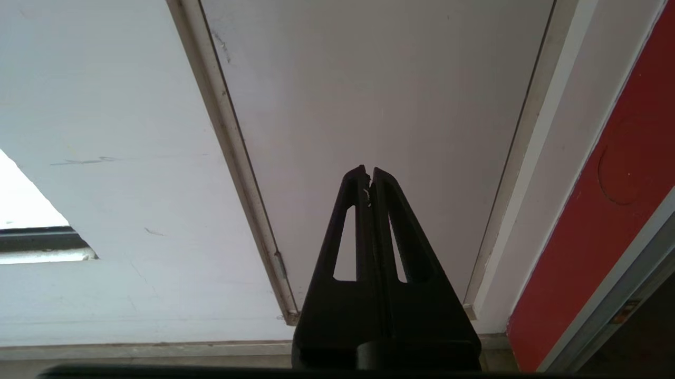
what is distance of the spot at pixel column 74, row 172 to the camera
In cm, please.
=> The depth is 65.6 cm.
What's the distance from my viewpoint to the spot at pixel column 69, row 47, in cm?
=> The spot at pixel column 69, row 47 sits about 50.1 cm away.
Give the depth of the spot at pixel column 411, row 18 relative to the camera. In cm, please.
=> That's 49.8 cm.
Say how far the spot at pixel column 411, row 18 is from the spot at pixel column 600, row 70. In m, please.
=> They're about 0.299 m apart.
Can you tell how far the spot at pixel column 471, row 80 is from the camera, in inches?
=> The depth is 22.1 in.
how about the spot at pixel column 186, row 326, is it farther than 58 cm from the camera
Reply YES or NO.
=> YES
